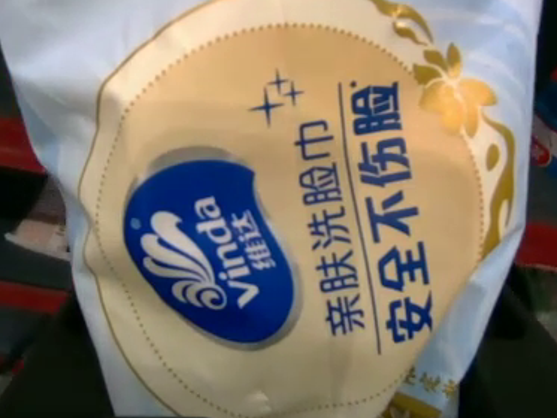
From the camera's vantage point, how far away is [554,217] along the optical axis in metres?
0.413

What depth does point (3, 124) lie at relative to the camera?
1.136ft

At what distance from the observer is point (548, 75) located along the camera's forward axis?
382 millimetres

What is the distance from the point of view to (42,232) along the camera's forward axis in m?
0.722
